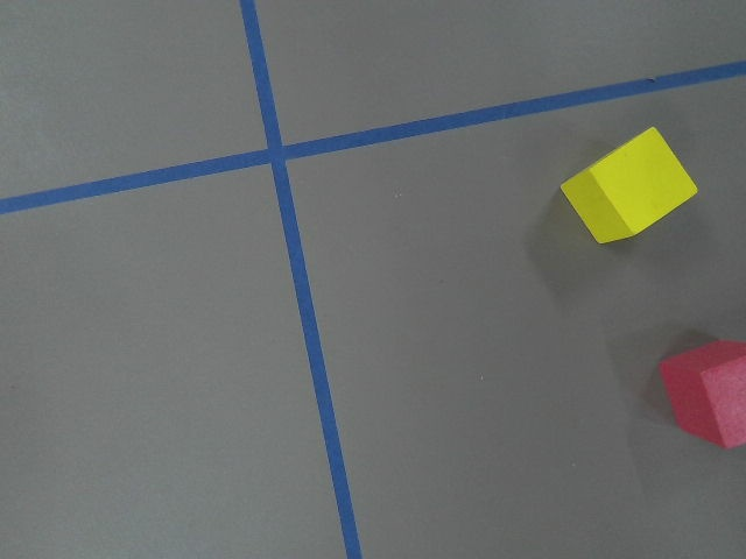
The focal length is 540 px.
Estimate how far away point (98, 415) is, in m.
0.370
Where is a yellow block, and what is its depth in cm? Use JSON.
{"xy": [638, 183], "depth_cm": 32.9}
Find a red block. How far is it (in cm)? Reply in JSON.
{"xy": [705, 377], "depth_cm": 33.2}
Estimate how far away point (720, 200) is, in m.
0.382
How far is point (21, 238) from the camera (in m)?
0.370
